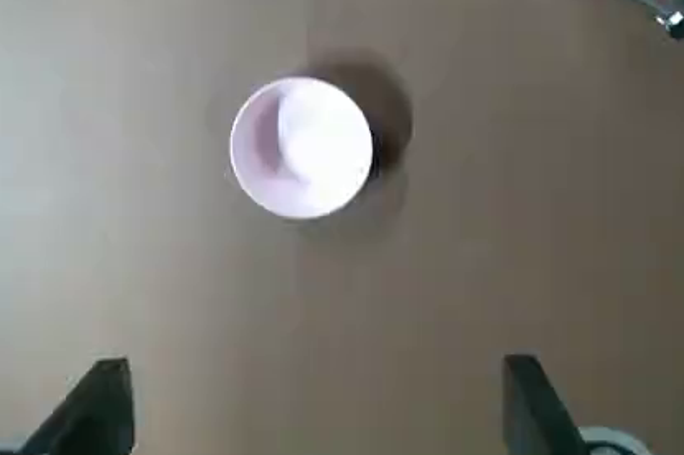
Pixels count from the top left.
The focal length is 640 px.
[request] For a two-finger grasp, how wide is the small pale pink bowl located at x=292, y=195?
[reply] Approx. 12.2 cm.
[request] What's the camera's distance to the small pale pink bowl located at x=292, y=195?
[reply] Approx. 57.0 cm.
